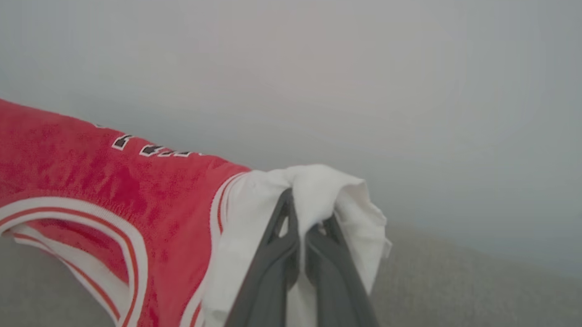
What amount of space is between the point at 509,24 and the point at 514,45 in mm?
21

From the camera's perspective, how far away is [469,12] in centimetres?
25.8

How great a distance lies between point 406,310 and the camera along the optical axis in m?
0.255

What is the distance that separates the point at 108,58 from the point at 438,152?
1.467ft

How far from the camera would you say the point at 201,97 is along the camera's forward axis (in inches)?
16.22

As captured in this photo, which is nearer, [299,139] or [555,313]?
[555,313]

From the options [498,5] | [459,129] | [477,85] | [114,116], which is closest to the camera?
[498,5]

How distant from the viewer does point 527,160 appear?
334 mm

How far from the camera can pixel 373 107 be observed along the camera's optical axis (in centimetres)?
34.7

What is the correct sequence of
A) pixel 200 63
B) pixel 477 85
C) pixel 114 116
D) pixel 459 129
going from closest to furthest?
pixel 477 85
pixel 459 129
pixel 200 63
pixel 114 116

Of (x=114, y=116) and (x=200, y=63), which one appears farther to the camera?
(x=114, y=116)

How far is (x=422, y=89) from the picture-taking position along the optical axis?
31.7 centimetres

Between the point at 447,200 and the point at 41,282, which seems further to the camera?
the point at 447,200

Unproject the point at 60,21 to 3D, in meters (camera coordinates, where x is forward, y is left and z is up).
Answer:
(0.398, 0.308, 0.190)

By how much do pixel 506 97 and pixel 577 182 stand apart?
0.471 feet

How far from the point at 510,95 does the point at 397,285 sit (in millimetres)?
213

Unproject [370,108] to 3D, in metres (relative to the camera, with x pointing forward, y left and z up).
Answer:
(0.349, -0.091, 0.063)

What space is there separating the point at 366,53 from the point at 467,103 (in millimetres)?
117

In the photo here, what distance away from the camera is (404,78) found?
0.315 m

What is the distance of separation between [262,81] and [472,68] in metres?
0.224

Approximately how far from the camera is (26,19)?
0.413 meters

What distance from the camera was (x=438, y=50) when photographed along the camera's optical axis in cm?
28.7

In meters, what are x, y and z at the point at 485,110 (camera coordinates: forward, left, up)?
(0.312, -0.202, 0.055)
